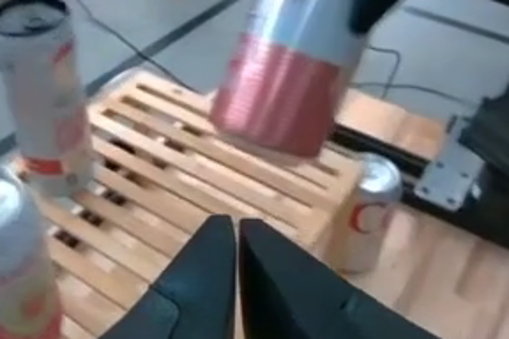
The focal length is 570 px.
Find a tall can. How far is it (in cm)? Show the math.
Position in the image: (297, 53)
Endpoints: (249, 16), (357, 59)
Size in pixels = sqrt((357 - 249)^2 + (59 - 16)^2) = 116 px
Actual size ≈ 5.9 cm
Distance = focal length * actual size / size in pixels = 570 * 5.9 / 116 = 29.0 cm
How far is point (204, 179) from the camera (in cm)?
48.5
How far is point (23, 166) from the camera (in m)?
0.492
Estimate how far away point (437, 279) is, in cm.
60.6
